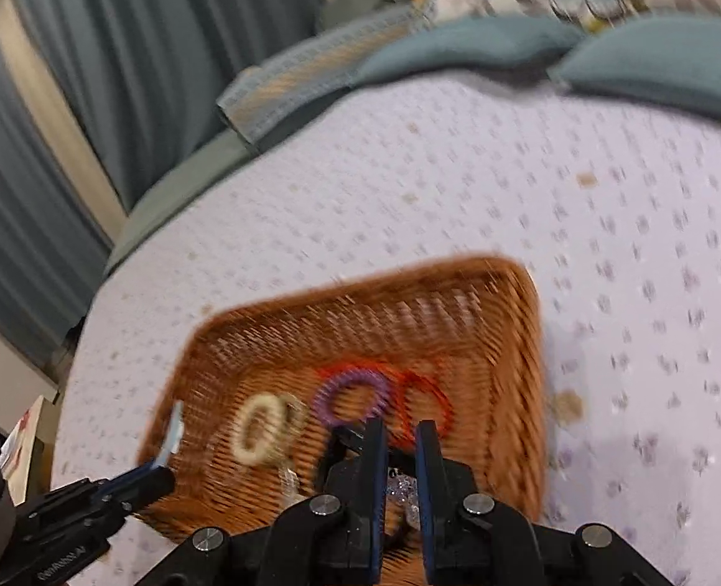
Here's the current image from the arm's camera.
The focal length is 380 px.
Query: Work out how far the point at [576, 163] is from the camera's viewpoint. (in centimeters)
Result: 35.2 centimeters.
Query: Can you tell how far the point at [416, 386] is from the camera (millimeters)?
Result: I'd say 237 millimeters.
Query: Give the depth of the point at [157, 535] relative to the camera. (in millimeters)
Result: Close to 253 millimeters.
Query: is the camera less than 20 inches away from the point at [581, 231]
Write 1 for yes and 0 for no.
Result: 1
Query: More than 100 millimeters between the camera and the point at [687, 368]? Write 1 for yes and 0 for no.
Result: 1
